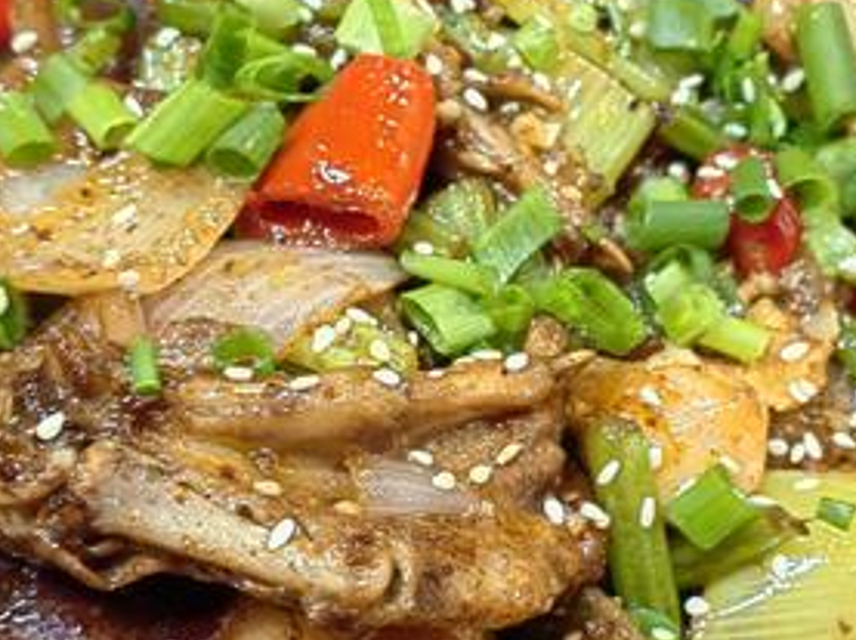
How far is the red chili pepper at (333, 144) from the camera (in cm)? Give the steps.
Edges: (254, 185), (423, 183)
Physical span: about 2.0 cm
Apparent span = sqrt((423 - 254)^2 + (185 - 183)^2) = 169 px
Focal length: about 1810 px
Distance = focal length * physical span / apparent span = 1810 * 2.0 / 169 = 21.4 cm
